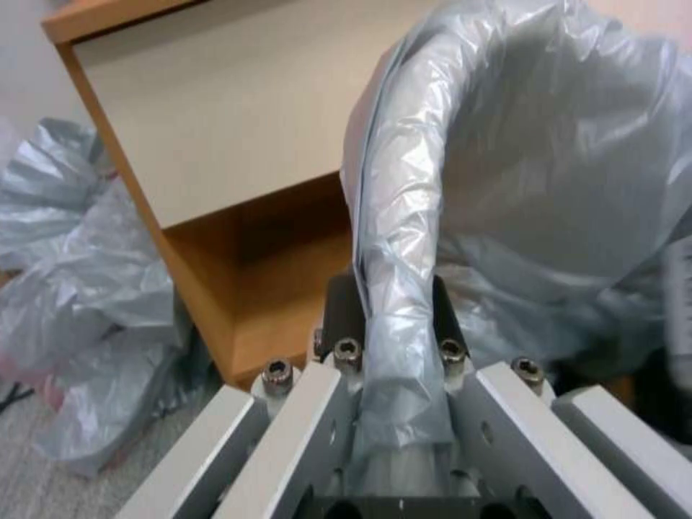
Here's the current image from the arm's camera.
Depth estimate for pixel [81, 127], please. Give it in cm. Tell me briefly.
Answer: 72.0 cm.
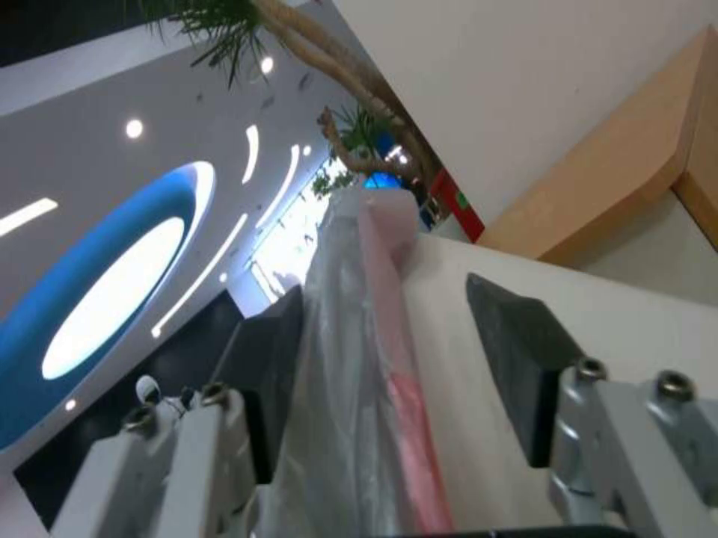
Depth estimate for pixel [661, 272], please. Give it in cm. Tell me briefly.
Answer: 31.0 cm.
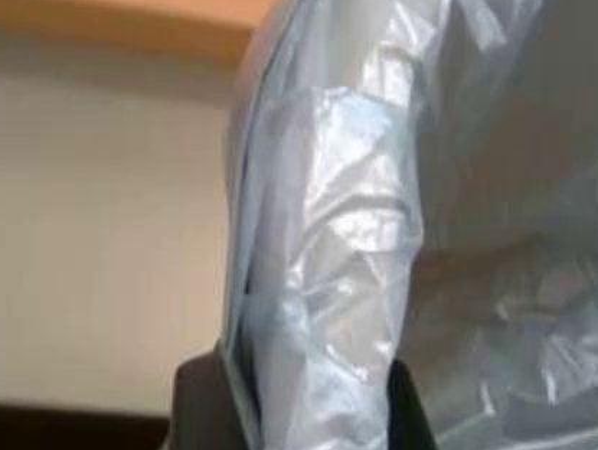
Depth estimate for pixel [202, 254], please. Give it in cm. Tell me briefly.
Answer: 33.2 cm.
